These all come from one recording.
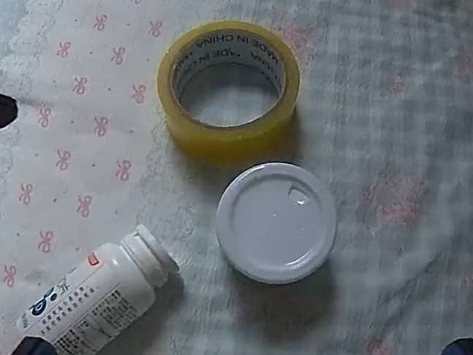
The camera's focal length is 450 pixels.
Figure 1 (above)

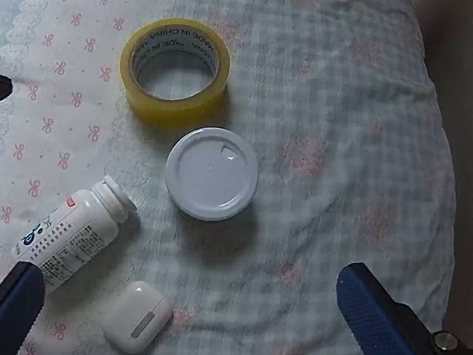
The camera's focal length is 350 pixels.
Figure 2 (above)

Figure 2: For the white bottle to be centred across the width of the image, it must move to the right.
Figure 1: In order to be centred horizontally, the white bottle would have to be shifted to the right.
